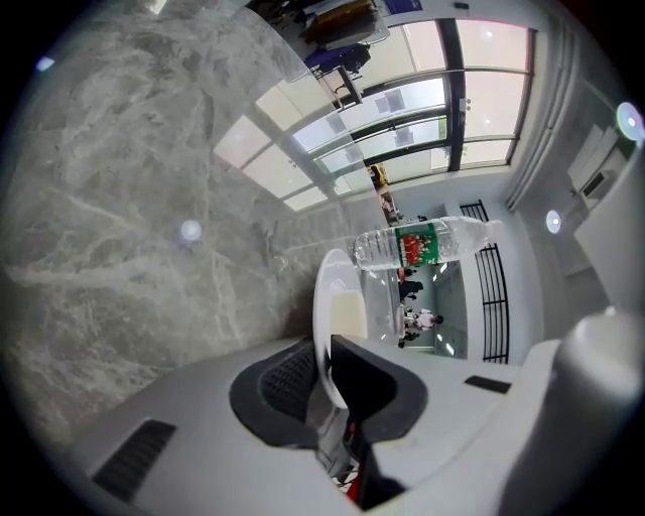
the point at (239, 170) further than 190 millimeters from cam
nope
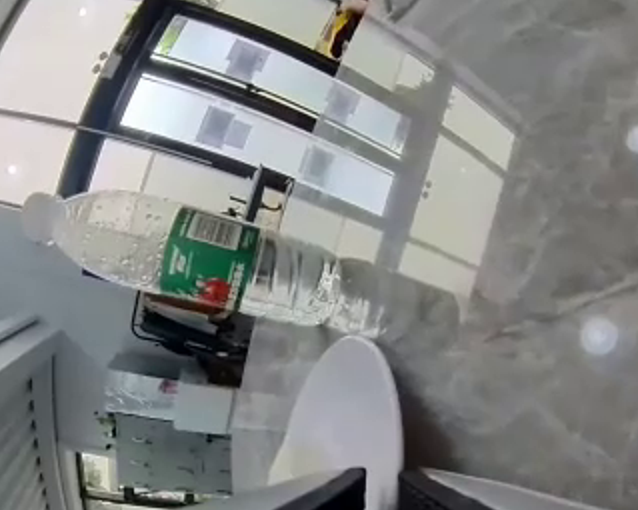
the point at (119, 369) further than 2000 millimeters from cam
yep
